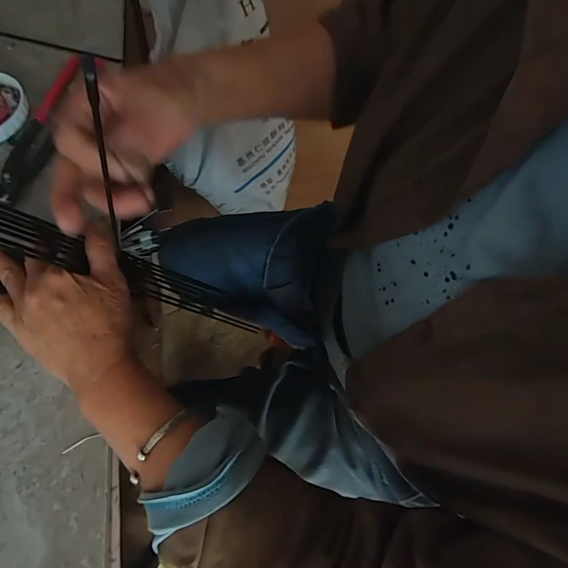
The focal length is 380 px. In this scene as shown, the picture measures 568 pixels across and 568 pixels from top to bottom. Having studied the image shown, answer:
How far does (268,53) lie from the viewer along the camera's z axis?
322 mm

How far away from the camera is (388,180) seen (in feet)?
0.885

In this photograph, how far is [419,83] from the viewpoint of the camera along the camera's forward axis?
0.223m

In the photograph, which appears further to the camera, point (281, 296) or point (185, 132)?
point (281, 296)

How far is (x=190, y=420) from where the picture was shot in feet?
0.785

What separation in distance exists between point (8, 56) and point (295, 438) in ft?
1.859

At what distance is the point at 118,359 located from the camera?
24.5 cm

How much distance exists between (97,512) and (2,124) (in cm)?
37.5

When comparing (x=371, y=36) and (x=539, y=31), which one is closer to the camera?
(x=539, y=31)

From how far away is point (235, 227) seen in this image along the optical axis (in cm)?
60.6

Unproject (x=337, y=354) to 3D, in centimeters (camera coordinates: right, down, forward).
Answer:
(5.3, 7.8, 42.7)

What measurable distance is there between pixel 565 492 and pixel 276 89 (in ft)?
1.068

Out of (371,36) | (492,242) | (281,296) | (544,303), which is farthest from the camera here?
(281,296)

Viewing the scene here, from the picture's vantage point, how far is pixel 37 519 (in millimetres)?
238

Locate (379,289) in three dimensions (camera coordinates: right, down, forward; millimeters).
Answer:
(73, 5, 322)

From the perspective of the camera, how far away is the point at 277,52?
1.068 ft

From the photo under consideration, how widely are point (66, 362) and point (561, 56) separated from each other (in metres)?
0.304

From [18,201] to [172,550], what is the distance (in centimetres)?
32.0

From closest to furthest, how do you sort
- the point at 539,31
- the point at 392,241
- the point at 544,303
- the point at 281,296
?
1. the point at 539,31
2. the point at 544,303
3. the point at 392,241
4. the point at 281,296

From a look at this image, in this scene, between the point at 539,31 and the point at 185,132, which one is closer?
the point at 539,31

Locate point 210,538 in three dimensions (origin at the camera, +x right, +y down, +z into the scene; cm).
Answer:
(-4.3, 14.3, 20.4)

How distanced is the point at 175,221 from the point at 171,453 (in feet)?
3.509

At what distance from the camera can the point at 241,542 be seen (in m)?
0.199
